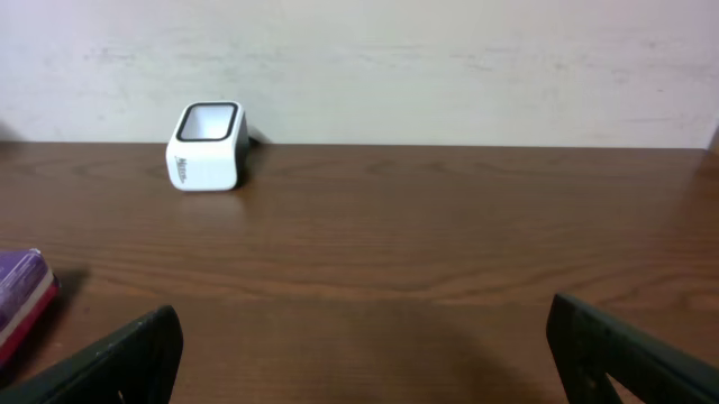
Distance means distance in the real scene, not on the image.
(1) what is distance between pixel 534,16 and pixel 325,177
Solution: About 37.3 cm.
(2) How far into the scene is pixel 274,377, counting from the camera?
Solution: It's 25.6 cm away.
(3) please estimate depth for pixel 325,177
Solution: I'd estimate 51.4 cm.
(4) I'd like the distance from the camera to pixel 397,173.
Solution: About 52.4 cm.
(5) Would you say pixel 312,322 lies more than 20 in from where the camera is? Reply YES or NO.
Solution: NO
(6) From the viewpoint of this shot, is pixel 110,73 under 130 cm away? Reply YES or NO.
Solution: YES
